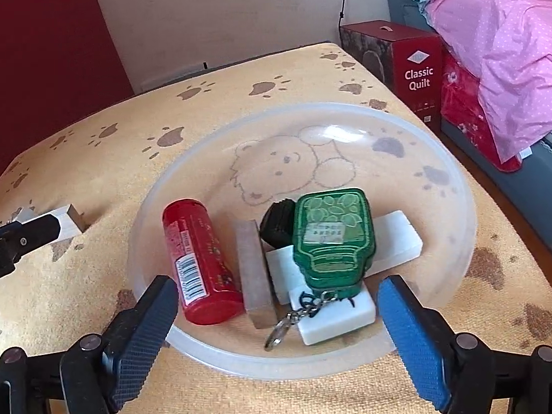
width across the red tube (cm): 3.2
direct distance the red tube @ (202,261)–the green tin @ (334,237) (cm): 7.6
